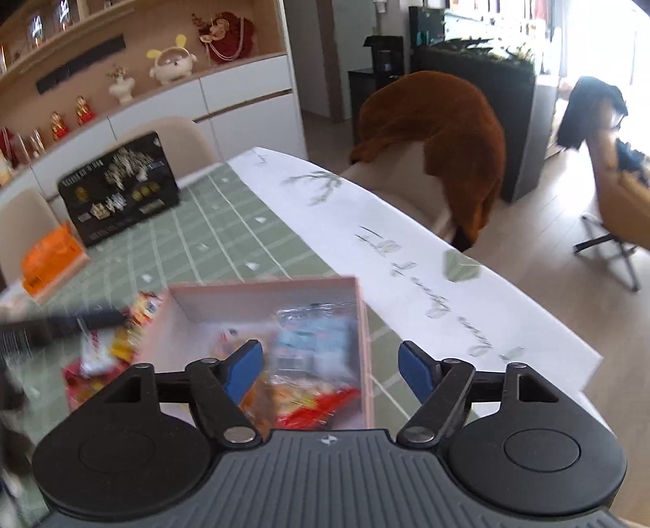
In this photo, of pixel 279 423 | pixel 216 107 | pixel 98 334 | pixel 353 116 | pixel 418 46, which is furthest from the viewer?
pixel 353 116

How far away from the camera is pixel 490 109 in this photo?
2.200 ft

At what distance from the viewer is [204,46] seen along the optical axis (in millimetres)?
1090

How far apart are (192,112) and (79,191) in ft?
2.811

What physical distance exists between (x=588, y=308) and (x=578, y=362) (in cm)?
142.2

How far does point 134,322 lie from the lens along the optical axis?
11.75 inches

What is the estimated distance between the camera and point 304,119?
119.91 inches

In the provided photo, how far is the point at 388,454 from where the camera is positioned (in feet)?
0.164

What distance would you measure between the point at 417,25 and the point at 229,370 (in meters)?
2.336

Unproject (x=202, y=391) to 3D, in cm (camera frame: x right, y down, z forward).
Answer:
(-3.4, 3.1, 7.2)

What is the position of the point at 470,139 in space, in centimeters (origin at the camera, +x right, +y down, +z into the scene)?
(38.6, -36.3, 69.8)

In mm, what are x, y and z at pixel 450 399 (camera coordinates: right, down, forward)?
(31, 32, 68)

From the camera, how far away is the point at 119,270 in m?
0.416

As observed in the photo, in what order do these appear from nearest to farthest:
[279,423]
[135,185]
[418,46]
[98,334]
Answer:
[279,423]
[98,334]
[135,185]
[418,46]

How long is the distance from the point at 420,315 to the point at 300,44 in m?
3.377

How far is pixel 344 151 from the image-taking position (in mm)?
2324

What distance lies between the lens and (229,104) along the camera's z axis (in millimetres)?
1148

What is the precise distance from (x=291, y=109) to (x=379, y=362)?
4.500ft

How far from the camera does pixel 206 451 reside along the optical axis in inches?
1.93

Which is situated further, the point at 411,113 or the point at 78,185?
the point at 411,113

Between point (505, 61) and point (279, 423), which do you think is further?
point (505, 61)

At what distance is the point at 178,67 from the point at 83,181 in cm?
98.2

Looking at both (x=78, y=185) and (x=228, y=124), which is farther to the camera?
(x=228, y=124)
